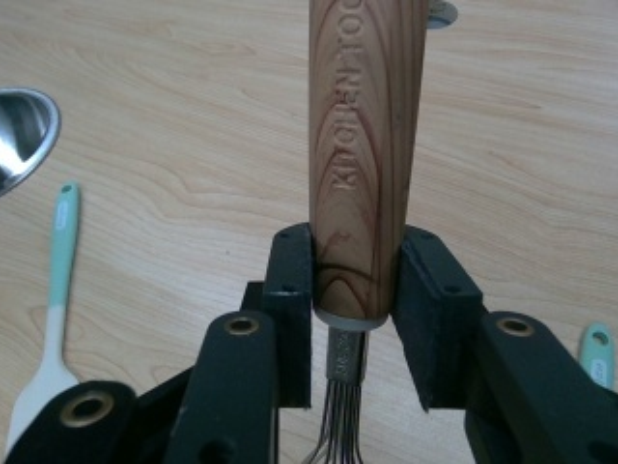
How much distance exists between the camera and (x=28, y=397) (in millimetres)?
234

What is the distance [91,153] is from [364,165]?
1.043 feet

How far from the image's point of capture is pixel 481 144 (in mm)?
295

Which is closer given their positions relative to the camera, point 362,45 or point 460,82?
point 362,45

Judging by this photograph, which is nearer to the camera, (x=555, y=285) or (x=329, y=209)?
(x=329, y=209)

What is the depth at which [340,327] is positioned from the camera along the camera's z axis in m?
0.096

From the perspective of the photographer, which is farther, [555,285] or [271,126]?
[271,126]

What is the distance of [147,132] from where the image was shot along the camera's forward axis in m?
0.344

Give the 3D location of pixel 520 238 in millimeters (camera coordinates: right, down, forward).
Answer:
(129, 4, 253)

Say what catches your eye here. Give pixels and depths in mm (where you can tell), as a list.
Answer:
- wooden handle (362,163): 86 mm
- wires (338,428)

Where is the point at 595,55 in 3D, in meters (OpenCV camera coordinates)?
(0.231, -0.142, 0.331)

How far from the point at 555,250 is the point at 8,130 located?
0.428 metres

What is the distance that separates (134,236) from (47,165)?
11.7 cm

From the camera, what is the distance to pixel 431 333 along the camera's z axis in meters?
0.075

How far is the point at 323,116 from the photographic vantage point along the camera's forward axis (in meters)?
0.086

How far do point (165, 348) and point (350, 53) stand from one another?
212 millimetres

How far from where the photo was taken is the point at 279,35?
395 millimetres

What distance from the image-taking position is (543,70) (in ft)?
1.076
